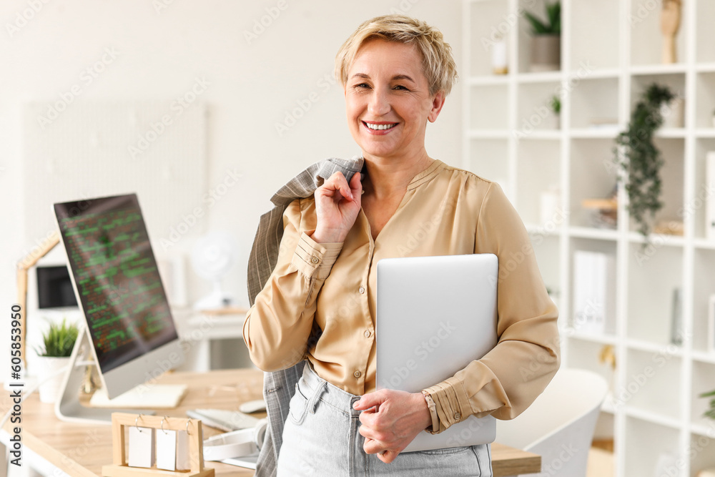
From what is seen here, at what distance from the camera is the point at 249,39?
3.96 m

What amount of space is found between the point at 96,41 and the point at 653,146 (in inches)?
107

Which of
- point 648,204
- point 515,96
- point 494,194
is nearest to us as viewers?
point 494,194

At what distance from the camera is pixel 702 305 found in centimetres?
320

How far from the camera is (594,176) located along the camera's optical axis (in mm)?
3777

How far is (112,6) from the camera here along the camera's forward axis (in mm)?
3688

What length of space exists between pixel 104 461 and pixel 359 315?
72cm

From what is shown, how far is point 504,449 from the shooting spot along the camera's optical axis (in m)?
1.72

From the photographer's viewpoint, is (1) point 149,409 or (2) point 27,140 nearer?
(1) point 149,409

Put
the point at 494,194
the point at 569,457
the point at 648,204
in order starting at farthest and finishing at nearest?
1. the point at 648,204
2. the point at 569,457
3. the point at 494,194

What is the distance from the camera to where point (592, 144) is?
12.3ft

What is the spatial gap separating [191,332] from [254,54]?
153cm

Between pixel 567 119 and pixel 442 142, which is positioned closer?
pixel 567 119

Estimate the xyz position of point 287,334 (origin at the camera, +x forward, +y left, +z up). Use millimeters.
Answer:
(1336, 128, -174)

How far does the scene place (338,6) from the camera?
162 inches

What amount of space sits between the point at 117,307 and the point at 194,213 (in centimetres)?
205

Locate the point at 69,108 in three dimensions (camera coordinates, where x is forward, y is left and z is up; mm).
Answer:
(3639, 1423, 643)

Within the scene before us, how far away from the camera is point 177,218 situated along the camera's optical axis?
3871 mm

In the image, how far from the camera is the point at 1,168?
11.6 ft

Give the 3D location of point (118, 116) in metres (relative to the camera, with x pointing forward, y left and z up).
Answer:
(3.72, 1.21, 0.61)

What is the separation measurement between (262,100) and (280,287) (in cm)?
282

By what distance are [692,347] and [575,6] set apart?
1.73 m

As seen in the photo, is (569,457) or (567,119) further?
(567,119)
